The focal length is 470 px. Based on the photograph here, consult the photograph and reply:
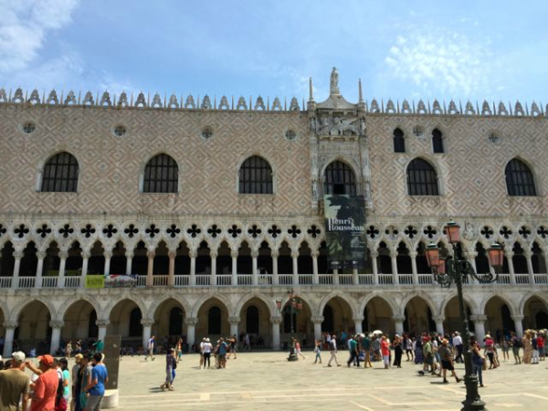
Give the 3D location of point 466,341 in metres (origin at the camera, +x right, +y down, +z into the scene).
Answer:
(3.21, 2.27, 7.86)

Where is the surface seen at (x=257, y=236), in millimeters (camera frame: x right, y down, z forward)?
(-845, 1530, 23484)

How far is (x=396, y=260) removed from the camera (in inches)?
1025

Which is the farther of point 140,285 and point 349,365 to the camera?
point 140,285

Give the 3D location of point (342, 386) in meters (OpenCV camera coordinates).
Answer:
(1.56, 4.15, 10.75)

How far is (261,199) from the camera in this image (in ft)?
79.0

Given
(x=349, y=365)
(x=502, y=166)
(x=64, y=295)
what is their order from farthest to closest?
(x=502, y=166) > (x=64, y=295) > (x=349, y=365)

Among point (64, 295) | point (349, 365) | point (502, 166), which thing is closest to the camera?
point (349, 365)

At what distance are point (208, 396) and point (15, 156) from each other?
19173 millimetres

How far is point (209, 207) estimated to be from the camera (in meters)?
23.7

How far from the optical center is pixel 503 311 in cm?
2575

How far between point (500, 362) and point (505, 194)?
11.6m

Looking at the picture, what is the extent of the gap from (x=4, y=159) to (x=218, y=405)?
20.2 m

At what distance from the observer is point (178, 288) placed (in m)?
22.3

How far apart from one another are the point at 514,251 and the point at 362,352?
1432 centimetres

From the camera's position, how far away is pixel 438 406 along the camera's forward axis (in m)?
8.04

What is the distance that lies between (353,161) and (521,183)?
9450 mm

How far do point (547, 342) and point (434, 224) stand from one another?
7.76m

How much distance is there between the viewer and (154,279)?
23.2 meters

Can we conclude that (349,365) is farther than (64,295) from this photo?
No

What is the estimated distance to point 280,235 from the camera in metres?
23.6

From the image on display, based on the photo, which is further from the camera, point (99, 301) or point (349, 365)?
point (99, 301)

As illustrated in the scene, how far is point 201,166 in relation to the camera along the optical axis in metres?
24.3
